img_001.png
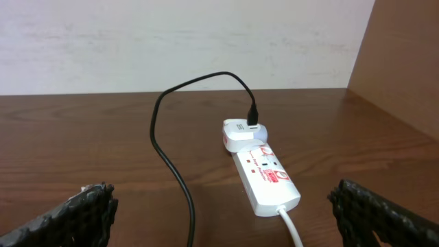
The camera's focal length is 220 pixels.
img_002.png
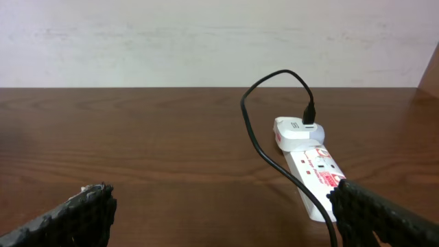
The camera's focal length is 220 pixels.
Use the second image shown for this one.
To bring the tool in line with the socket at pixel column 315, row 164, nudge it right.
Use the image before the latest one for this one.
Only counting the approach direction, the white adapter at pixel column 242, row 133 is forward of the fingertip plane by 9.2in.
